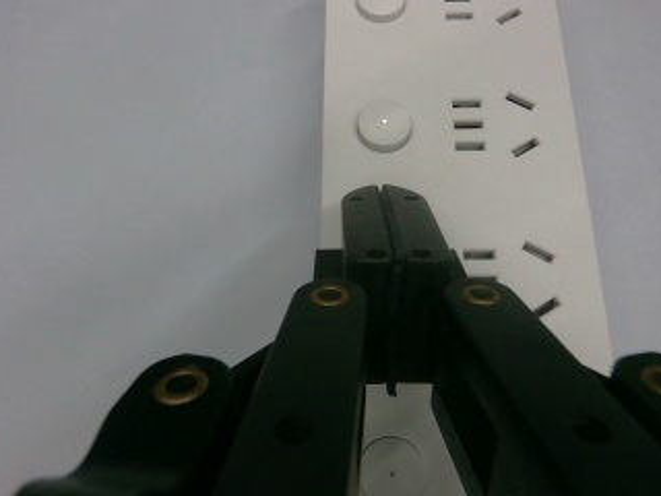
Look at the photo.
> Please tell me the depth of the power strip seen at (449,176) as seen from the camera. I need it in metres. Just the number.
0.116
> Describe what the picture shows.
A black two-fingered gripper is held over a white power strip with round buttons and socket slots, lying on a plain pale surface.
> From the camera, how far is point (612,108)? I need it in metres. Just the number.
0.151
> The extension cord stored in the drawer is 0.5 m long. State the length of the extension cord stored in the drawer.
The extension cord stored in the drawer is 0.5 m long.
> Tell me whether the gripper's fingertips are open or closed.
The fingertips are closed together.
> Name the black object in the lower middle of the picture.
It is a black gripper with two fingers.
